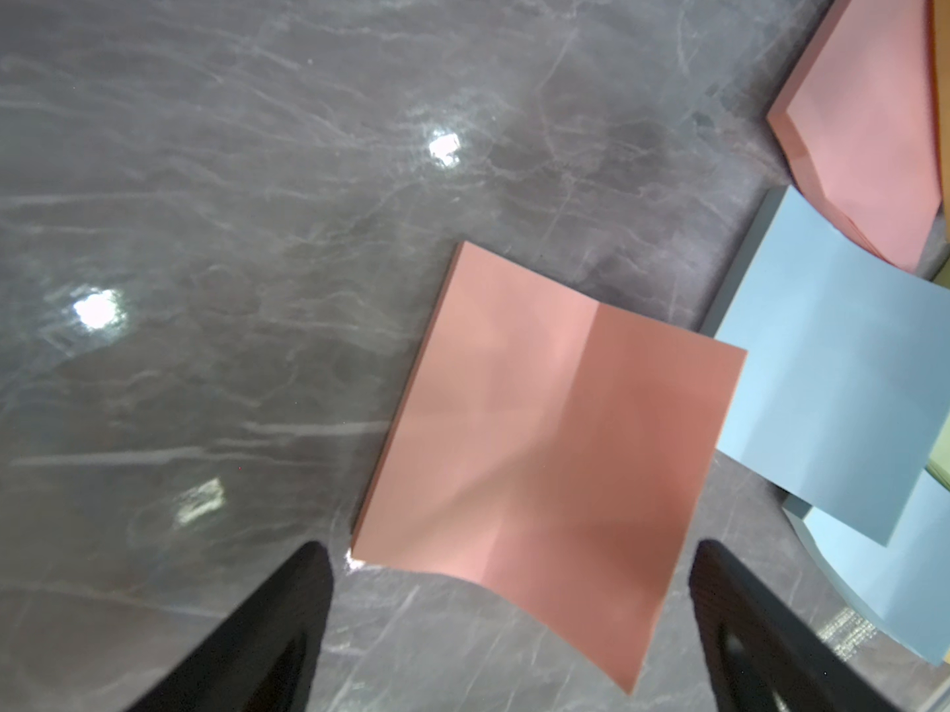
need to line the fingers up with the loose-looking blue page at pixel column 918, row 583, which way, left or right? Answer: From the hand's current position, the loose-looking blue page at pixel column 918, row 583 is to the right.
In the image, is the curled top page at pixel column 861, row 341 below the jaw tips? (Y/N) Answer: N.
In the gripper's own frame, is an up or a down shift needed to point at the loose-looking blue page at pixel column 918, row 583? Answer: In the tool frame, the vertical direction toward the loose-looking blue page at pixel column 918, row 583 is down.
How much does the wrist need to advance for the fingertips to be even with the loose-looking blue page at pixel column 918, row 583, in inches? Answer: Depth-wise, along the approach, the loose-looking blue page at pixel column 918, row 583 lies in front of the fingers by 1.6 in.
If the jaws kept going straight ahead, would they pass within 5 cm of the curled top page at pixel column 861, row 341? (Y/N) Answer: N
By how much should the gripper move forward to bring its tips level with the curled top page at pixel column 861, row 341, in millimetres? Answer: Measured along the approach axis, the fingertips are short of the curled top page at pixel column 861, row 341 by 61 mm.
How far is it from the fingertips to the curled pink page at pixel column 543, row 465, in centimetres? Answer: The distance separating the curled pink page at pixel column 543, row 465 from the fingertips is 2.7 cm.
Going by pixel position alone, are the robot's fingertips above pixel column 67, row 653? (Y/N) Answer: Y.
